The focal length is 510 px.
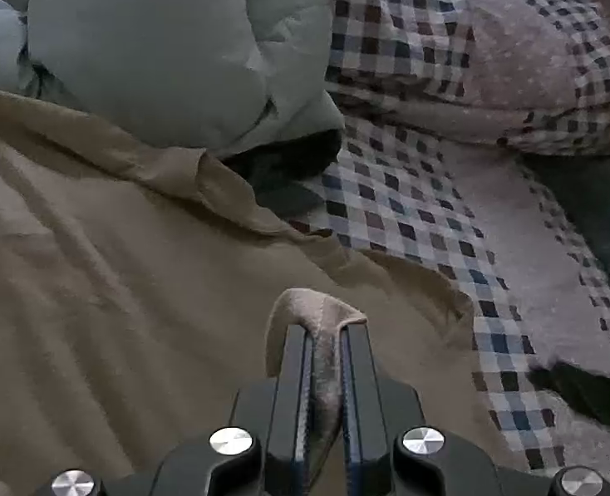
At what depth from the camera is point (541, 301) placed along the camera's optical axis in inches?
26.13

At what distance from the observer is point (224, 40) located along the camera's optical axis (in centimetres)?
37.3

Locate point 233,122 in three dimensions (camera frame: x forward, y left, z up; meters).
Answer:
(0.397, 0.058, 0.099)

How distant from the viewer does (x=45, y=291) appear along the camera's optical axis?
0.854 ft

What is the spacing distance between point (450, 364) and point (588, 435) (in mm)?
234

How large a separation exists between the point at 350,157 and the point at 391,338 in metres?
0.285

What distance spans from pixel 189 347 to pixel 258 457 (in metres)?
0.236

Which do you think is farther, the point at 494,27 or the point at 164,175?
the point at 494,27

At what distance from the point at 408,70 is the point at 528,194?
403 millimetres

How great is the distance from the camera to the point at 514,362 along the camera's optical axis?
0.556 metres

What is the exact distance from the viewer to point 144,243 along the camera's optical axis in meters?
0.313

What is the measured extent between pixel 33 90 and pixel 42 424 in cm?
27.1

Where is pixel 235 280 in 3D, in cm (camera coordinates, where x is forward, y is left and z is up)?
(35.3, 4.8, -2.3)

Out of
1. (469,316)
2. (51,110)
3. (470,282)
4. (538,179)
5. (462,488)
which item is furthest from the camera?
(538,179)

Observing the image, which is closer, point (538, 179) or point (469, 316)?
point (469, 316)

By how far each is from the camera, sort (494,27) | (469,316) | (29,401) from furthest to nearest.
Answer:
(494,27) → (469,316) → (29,401)

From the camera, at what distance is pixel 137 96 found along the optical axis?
14.23 inches

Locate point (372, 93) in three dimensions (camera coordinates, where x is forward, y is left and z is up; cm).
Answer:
(74.8, -10.2, 23.3)

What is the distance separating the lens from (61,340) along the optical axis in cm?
26.1

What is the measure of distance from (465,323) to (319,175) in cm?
24.4

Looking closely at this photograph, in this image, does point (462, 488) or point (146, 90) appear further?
point (146, 90)

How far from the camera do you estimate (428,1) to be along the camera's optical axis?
28.53 inches

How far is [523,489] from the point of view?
0.073 m
